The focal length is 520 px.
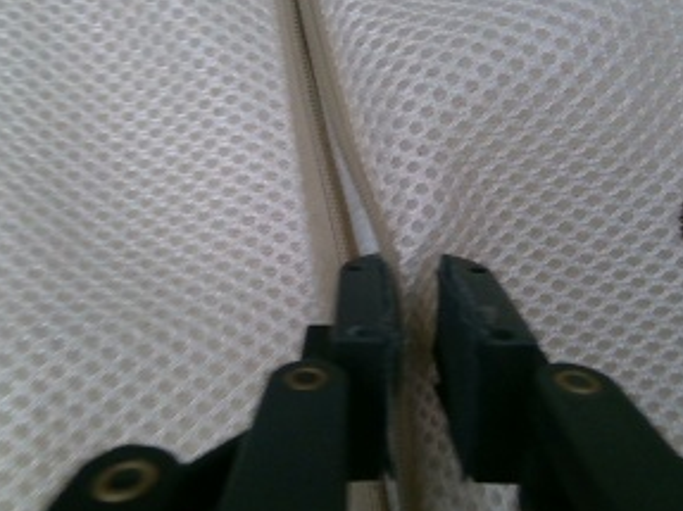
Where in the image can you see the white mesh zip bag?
(129, 212)

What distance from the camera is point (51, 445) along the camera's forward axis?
9.6cm

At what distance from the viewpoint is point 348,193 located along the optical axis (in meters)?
0.117

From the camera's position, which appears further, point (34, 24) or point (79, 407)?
point (34, 24)

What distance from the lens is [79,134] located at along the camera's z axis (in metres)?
0.131

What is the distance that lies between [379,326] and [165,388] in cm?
5.2

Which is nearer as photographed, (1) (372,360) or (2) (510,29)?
(1) (372,360)

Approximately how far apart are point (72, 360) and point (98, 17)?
93 millimetres

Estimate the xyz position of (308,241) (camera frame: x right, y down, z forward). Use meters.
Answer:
(-0.007, -0.003, 0.116)

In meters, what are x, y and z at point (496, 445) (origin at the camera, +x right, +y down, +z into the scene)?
(0.022, 0.028, 0.074)

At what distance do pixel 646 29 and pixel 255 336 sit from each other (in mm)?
117

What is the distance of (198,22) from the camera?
0.140 metres

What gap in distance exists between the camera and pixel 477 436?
0.074m

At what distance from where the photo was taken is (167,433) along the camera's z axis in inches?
3.90

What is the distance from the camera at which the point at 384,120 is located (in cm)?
11.3

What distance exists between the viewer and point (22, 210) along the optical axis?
11.3 cm

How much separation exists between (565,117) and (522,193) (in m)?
0.022

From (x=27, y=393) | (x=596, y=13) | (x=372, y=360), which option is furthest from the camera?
(x=596, y=13)
